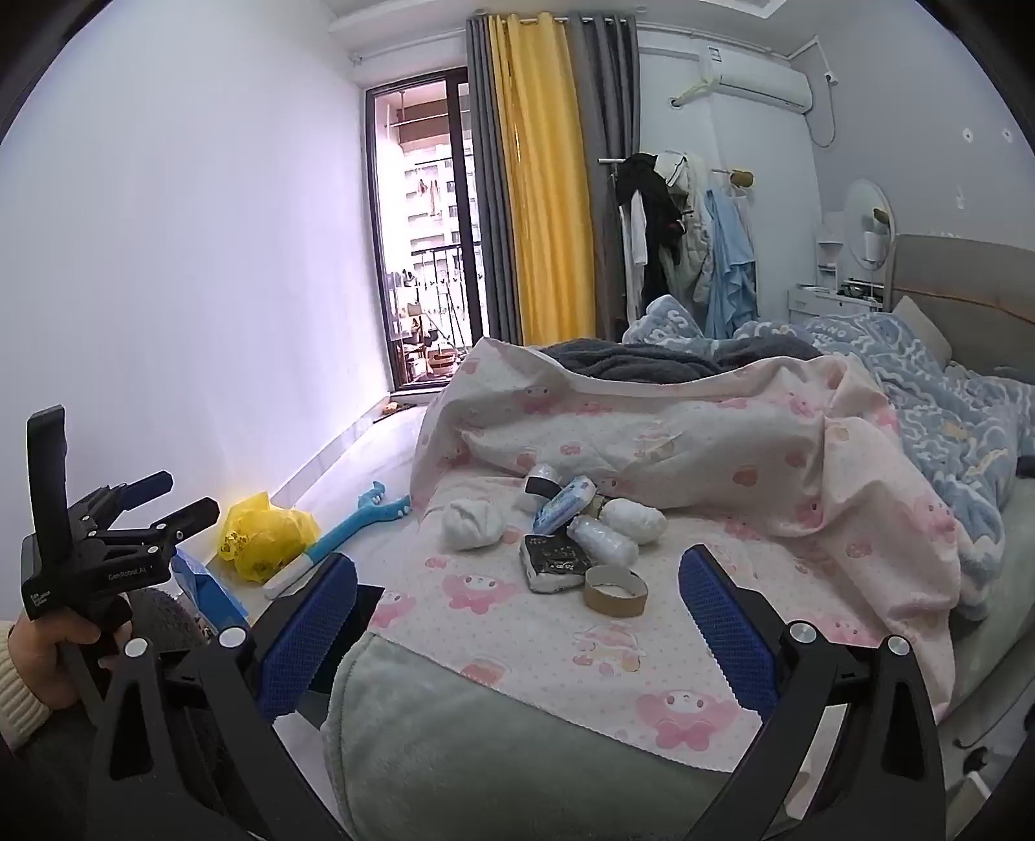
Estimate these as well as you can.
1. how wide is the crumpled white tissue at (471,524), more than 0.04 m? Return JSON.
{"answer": true}
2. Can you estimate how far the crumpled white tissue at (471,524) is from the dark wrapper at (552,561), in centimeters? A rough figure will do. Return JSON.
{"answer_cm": 9}
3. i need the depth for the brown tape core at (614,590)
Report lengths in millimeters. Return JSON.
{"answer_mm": 304}
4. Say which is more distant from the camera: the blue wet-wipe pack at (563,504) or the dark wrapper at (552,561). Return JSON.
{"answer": "blue wet-wipe pack"}
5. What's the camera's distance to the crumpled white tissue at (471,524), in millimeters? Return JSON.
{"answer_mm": 384}
